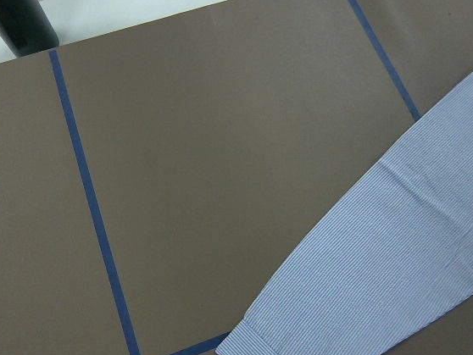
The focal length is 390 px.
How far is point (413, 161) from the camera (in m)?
0.467
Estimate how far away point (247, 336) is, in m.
0.403
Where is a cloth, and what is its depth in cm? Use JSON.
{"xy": [398, 253], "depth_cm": 43.5}
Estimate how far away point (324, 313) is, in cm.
41.0
